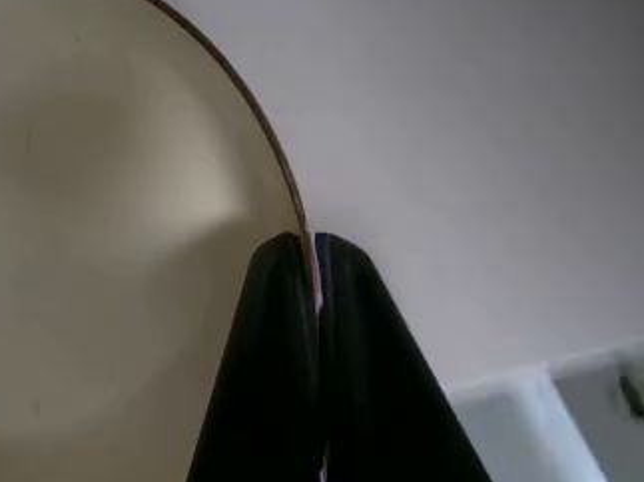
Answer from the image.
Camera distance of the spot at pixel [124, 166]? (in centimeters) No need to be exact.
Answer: 15
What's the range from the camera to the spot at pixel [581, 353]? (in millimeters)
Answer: 163
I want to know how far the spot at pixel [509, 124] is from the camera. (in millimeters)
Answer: 178
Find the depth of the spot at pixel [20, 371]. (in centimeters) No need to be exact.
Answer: 16
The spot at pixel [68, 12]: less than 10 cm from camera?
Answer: no
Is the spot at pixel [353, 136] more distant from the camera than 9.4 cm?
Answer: yes
